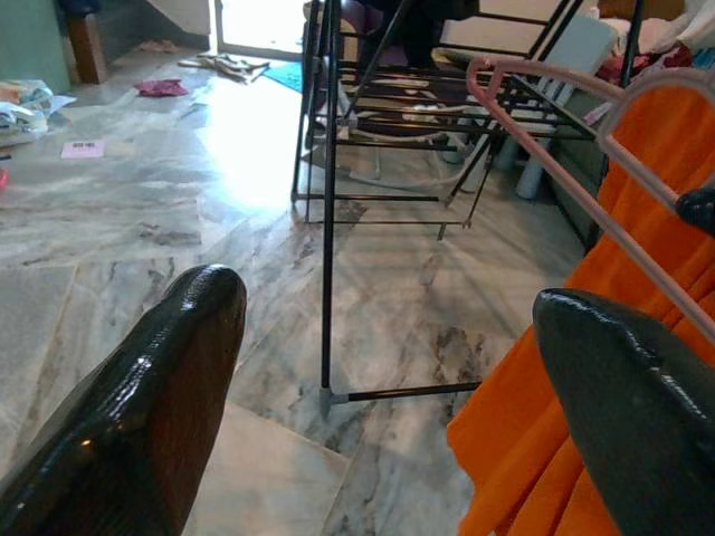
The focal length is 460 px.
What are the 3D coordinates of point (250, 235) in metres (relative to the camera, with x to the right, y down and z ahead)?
(-0.326, -0.096, 1.354)

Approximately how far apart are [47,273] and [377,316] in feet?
2.715

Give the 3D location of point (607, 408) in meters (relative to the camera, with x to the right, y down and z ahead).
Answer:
(0.041, 0.023, 0.074)

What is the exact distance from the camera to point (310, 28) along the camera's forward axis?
3.331 ft

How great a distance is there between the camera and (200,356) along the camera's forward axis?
7.5cm

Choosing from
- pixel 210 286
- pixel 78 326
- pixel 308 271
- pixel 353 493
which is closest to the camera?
pixel 210 286

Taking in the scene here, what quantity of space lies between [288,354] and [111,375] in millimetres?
998

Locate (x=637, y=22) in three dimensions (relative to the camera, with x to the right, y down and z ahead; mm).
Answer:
(492, -434, 802)

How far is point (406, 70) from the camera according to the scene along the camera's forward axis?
112.5cm

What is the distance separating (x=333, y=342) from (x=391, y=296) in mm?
237

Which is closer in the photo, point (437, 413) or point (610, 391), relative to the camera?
point (610, 391)

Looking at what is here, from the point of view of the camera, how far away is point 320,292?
120.9cm

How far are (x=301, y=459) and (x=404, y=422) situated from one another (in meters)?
0.227

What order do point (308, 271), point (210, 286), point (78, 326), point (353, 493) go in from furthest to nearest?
point (308, 271)
point (78, 326)
point (353, 493)
point (210, 286)

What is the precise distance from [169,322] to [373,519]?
84.1 cm

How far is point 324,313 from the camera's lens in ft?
2.843

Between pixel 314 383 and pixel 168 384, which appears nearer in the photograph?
pixel 168 384

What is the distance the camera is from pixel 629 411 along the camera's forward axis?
0.226 feet

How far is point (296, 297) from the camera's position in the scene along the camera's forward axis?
118.0 cm

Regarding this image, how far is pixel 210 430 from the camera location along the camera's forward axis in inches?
3.17

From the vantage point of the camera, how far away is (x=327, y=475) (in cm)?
83.8

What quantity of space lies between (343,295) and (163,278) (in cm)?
46.5

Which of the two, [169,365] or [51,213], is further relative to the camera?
[51,213]
